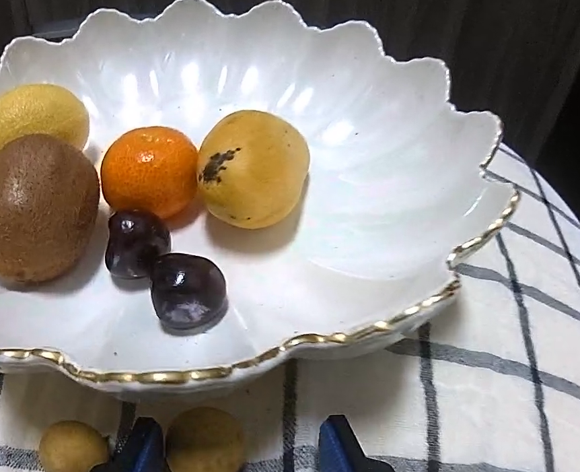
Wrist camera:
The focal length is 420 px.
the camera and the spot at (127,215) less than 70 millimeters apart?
No
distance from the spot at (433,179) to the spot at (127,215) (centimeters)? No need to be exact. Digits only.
14
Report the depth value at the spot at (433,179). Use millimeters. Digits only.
188
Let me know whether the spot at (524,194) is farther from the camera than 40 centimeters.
No
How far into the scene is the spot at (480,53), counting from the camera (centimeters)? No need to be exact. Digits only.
63
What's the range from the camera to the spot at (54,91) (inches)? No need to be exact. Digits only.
7
